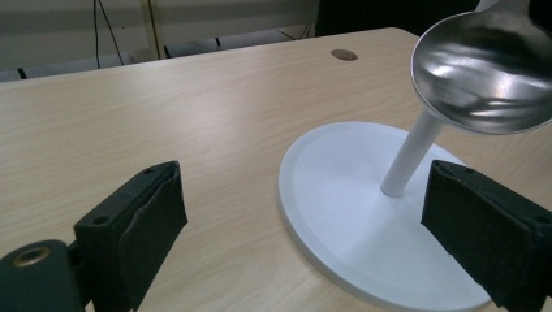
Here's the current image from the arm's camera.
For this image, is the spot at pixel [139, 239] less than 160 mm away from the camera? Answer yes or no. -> yes
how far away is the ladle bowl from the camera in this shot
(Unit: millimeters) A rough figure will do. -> about 136 mm
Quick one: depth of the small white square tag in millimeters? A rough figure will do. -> can't see any small white square tag
